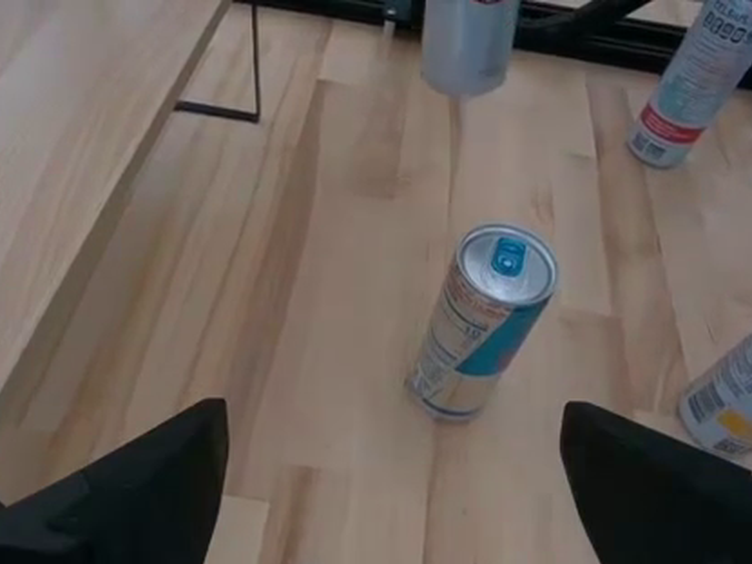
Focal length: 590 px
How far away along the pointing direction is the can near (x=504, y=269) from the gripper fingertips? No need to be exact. I'd say 19 cm.
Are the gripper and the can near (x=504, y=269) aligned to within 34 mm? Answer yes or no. no
